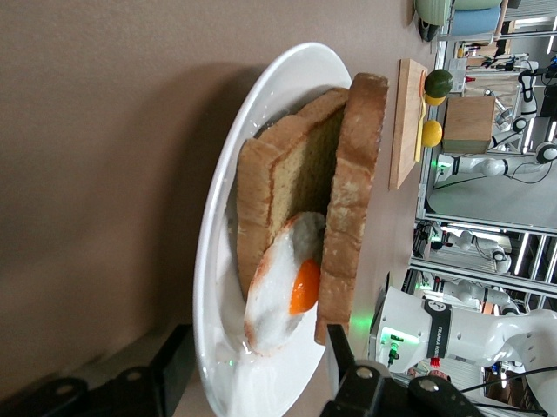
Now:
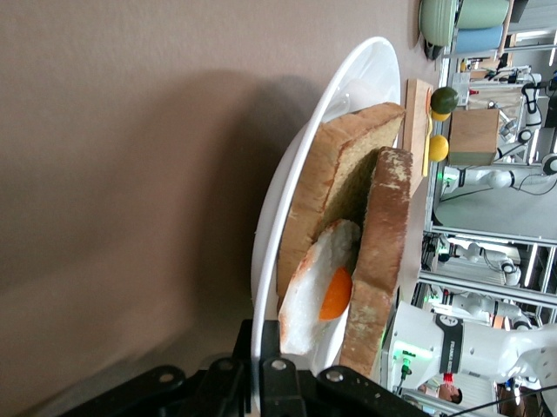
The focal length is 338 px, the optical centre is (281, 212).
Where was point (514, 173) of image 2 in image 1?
[508, 161]
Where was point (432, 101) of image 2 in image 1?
[426, 84]
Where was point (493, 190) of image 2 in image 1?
[487, 178]
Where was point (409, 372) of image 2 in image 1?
[397, 356]
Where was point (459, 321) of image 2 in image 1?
[448, 306]
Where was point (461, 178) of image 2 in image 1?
[455, 166]
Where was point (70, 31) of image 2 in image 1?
out of view
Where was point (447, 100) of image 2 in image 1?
[441, 83]
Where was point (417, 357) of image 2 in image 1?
[405, 342]
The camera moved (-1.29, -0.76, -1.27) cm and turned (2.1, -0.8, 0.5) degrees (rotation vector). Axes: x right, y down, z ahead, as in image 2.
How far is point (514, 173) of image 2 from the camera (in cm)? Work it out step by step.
In image 1: (508, 161)
Lens distortion: small
With the camera's turn undone = (508, 161) rotated by (-2.1, 0.8, -0.5) degrees = (513, 171)
Parallax in y = 171 - 173 = -2 px, too small to triangulate
Depth by eye ≈ 228.1 cm
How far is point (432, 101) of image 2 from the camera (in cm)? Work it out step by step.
In image 1: (426, 84)
Lens distortion: small
With the camera's turn undone = (426, 84) rotated by (-2.1, 0.8, -0.5) degrees = (429, 96)
Parallax in y = 96 - 101 = -5 px, too small to triangulate
Depth by eye ≈ 82.4 cm
